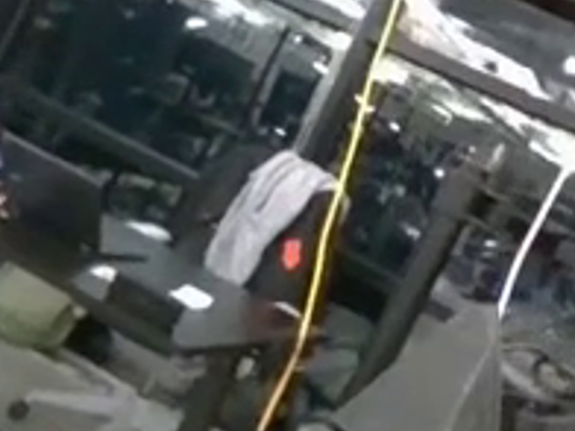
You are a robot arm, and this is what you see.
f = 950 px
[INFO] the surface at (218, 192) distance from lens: 369.3 centimetres
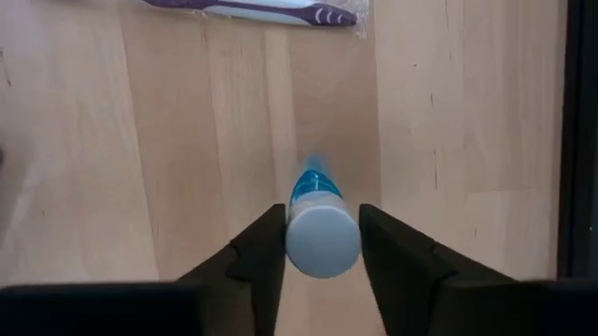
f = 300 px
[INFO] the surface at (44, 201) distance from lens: 18.7 centimetres
